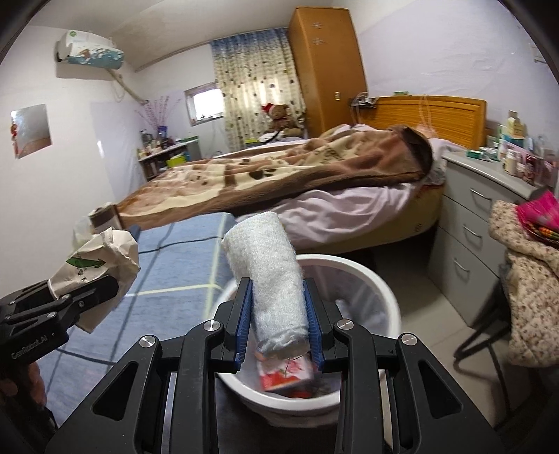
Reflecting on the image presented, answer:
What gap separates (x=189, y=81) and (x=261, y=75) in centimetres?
94.0

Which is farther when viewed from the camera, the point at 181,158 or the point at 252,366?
the point at 181,158

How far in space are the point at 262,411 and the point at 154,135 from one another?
311.0 centimetres

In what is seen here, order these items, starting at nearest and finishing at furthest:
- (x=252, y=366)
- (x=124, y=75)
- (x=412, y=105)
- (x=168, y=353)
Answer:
(x=168, y=353) → (x=252, y=366) → (x=412, y=105) → (x=124, y=75)

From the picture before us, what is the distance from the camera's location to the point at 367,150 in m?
0.832

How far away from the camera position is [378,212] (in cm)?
61.8

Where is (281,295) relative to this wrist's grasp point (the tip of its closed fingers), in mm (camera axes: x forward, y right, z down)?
(-27, 3, -5)

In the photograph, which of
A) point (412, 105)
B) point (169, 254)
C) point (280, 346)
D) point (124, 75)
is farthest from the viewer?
point (124, 75)

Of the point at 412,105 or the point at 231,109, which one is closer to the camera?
the point at 412,105

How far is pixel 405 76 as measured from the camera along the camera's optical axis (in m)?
1.036

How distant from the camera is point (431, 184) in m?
0.628

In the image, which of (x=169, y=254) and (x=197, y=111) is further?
(x=197, y=111)

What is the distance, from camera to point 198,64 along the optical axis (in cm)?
201.0

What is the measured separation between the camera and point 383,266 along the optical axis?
929 mm

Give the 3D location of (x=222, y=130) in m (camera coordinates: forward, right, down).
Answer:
(2.512, -0.658, -1.306)

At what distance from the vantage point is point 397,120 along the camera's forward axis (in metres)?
1.238

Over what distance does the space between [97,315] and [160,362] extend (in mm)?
111

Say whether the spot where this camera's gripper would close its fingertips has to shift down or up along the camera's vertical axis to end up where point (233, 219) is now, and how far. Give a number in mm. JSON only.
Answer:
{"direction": "up", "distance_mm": 72}

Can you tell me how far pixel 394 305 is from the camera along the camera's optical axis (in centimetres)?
21.8

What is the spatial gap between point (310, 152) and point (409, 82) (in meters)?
1.017

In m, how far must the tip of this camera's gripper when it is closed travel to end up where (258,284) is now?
0.023

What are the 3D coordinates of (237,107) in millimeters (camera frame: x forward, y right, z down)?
(2331, -456, -1547)

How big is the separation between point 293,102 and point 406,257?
222.5 centimetres

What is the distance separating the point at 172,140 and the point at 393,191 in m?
2.687

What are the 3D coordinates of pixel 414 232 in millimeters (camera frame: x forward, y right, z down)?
(712, 551, 0)

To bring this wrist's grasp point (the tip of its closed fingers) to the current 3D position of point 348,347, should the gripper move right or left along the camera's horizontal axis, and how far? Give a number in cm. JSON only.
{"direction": "right", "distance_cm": 2.6}

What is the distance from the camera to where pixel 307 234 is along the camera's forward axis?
2.101ft
